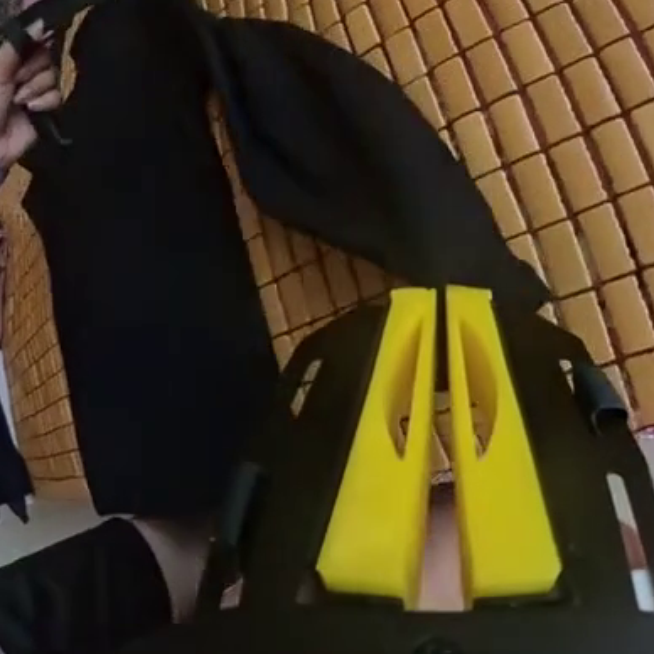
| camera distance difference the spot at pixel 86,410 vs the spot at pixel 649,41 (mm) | 420 |
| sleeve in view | Yes |
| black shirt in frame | Yes |
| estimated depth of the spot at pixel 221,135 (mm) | 386 |
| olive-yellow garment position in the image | No olive-yellow garment in view |
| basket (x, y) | Basket not found |
